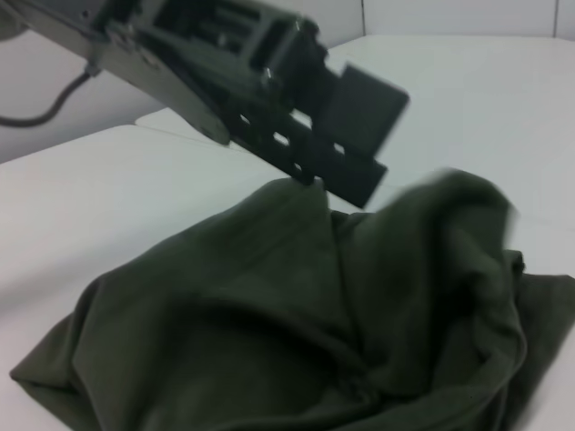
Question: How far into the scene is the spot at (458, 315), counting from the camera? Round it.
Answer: 11 in

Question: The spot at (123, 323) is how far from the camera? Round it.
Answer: 12 in

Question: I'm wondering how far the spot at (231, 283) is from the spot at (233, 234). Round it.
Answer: 2 in

